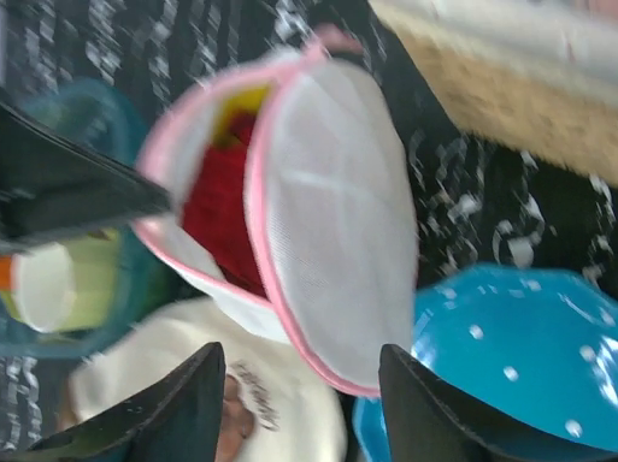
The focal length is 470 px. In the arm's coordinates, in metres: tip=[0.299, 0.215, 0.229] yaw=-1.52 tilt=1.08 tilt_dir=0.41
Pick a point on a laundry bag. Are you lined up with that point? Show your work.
Laundry bag: pixel (328, 197)
Spot straight below the gripper: (467, 347)
Error right in the image ≈ -0.019 m
Error up in the image ≈ 0.067 m
Image right, in the arm's axes = (cos(yaw), sin(yaw)) = (cos(-1.52), sin(-1.52)) = (0.051, -0.999)
Image up, in the arm's axes = (-sin(yaw), cos(yaw)) = (0.999, 0.051)
Move = error right · image right + error up · image up = -0.019 · (0.051, -0.999) + 0.067 · (0.999, 0.051) = (0.066, 0.022) m
Goal = tip + move = (0.299, 0.215) + (0.066, 0.022) = (0.365, 0.237) m
Distance to move = √(0.066² + 0.022²) = 0.070 m
Lined up (within 0.02 m)? 0.070 ≥ 0.02, so no
